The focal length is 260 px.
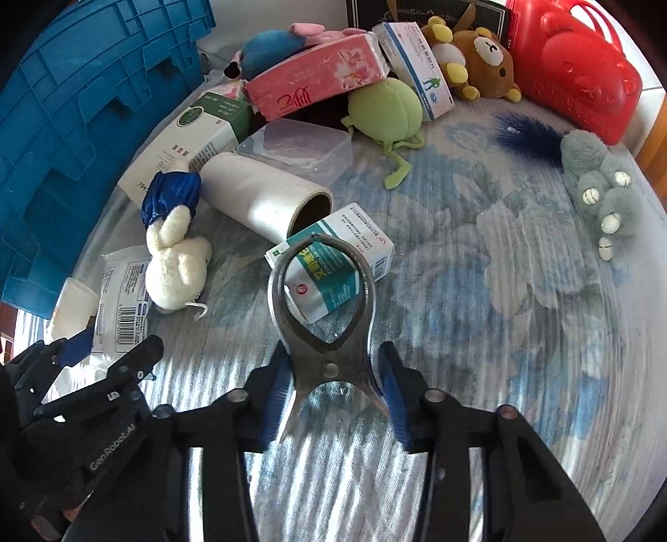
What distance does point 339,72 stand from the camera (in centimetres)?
15.0

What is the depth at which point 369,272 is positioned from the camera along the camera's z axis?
0.110 m

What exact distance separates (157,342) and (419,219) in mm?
204

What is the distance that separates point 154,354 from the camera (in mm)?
132

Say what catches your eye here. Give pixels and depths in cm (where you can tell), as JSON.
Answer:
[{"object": "clear plastic tub", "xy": [300, 146]}, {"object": "red case", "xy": [575, 71]}, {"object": "grey plush", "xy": [600, 184]}, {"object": "pink tissue pack", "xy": [317, 79], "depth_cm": 15.8}, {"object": "green plush", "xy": [386, 111], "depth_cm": 17.8}, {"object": "brown bear", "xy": [484, 63]}]

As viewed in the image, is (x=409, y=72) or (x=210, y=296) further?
(x=409, y=72)

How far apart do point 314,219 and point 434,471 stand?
144 millimetres

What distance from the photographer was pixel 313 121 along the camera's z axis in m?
0.211

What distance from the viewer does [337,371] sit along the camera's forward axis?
0.108 m

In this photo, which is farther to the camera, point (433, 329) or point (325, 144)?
point (325, 144)

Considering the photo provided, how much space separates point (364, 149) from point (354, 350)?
183mm

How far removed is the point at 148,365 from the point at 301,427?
0.330 ft

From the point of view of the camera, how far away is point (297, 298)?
0.120 meters

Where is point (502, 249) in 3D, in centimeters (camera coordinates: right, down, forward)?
(12.6, -2.5, 15.9)

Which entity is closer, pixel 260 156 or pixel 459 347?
pixel 459 347

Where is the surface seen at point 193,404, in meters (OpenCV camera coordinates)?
(-0.090, 0.079, 0.134)

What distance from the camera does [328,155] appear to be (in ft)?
0.560

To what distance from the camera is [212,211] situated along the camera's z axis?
197 millimetres
